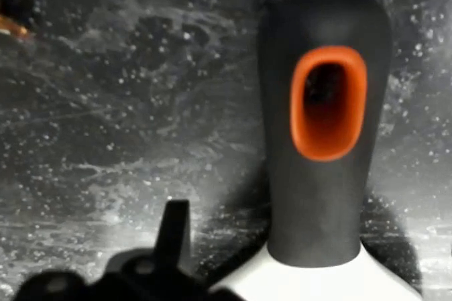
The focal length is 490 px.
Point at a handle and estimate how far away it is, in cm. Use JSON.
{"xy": [324, 36], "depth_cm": 12.4}
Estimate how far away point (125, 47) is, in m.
0.154
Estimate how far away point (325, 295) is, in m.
0.203
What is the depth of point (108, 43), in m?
0.153
